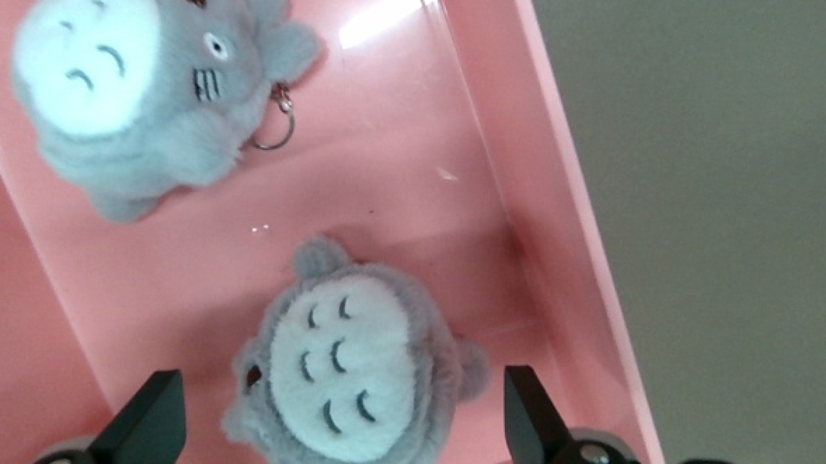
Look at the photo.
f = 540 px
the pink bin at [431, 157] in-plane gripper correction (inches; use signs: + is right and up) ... [1.4, 2.4]
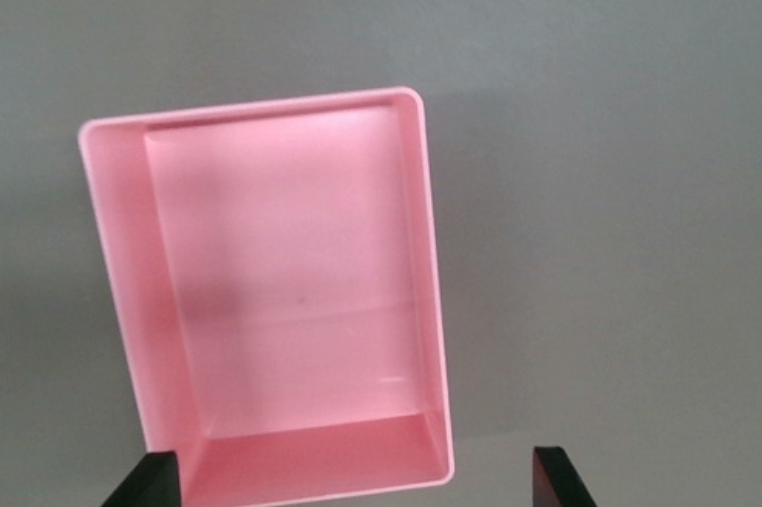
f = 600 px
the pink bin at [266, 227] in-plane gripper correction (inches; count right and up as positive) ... [-4.0, 1.0]
